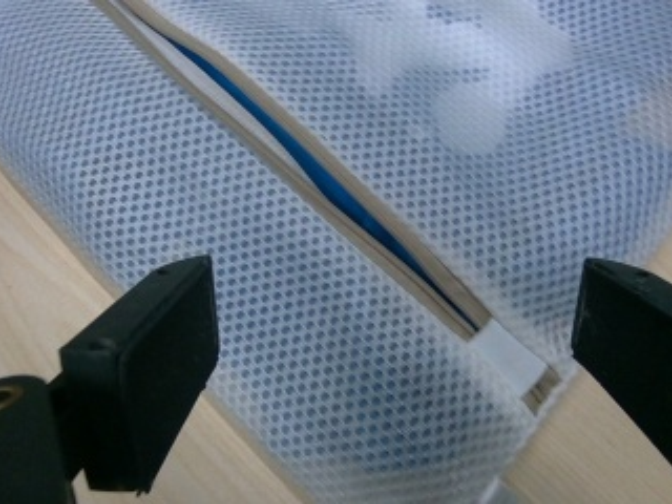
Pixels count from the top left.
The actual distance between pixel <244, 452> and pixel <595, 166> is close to 162 mm.
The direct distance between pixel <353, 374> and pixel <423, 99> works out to 108 mm.
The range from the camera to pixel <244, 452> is 157 mm.
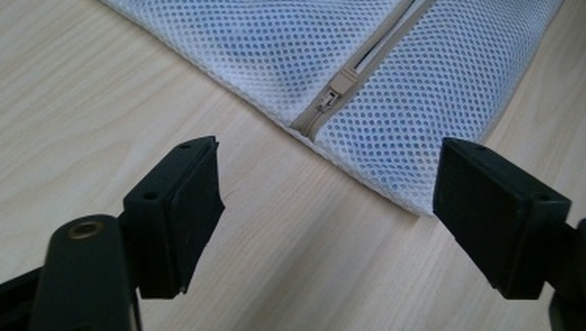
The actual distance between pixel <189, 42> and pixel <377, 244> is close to 151 mm.
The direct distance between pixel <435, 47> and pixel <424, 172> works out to 77 mm.
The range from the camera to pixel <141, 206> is 71 mm.
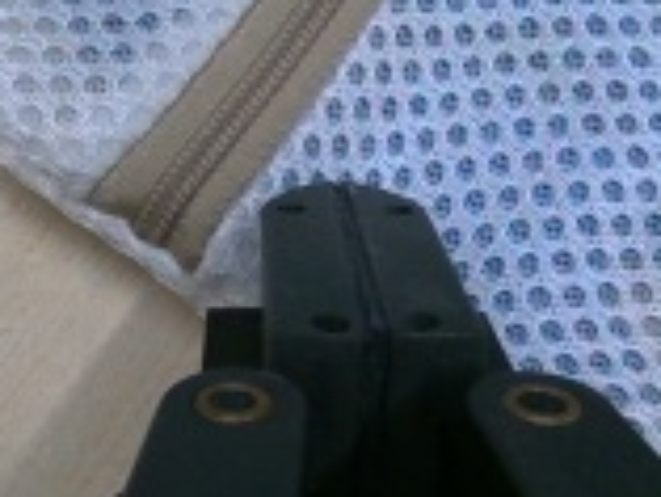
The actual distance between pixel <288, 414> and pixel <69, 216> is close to 54 mm.
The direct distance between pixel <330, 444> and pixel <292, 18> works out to 62 mm.
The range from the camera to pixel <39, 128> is 108 mm.
